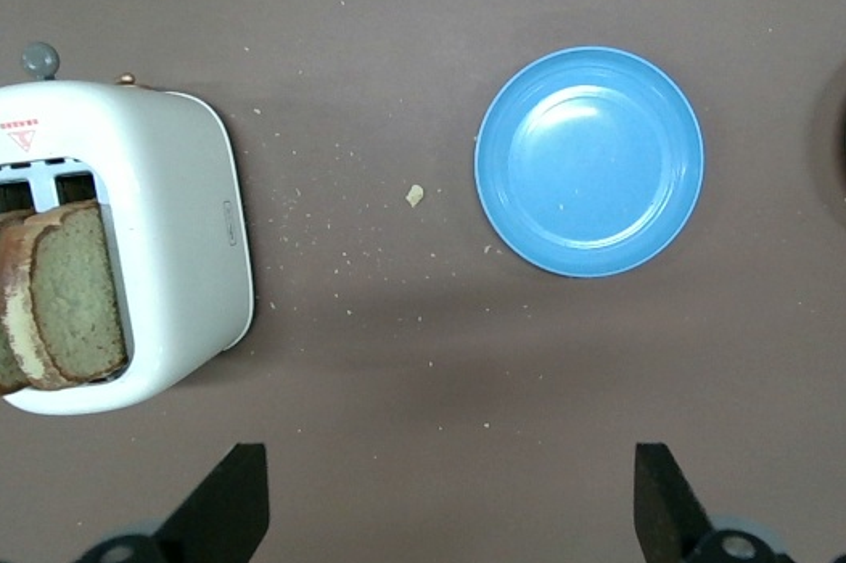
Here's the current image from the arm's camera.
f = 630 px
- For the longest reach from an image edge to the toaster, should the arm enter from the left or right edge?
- Right.
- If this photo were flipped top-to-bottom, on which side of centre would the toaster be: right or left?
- Left.
